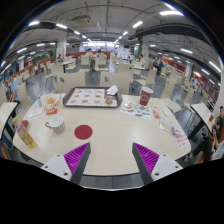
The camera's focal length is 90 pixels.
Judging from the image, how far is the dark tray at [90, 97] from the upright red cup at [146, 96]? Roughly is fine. Roughly 41cm.
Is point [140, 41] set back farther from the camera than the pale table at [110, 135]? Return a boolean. True
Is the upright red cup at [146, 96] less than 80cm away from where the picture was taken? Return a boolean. True
